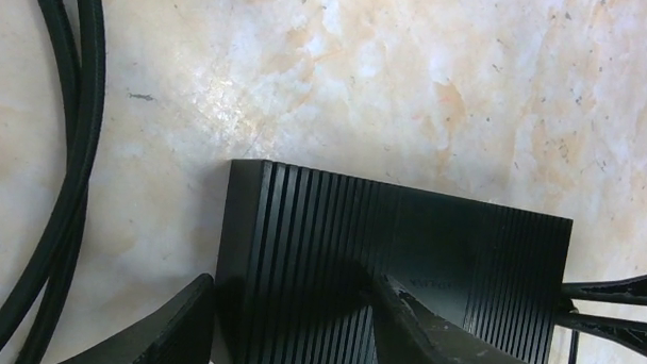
Along the approach axis only, how far from the fingertips to the black ribbed plastic switch box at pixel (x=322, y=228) in m?
=> 0.010 m
Tell me the sideways offset of the black ribbed plastic switch box relative to the end effector. Measure in m.
=> 0.009 m right
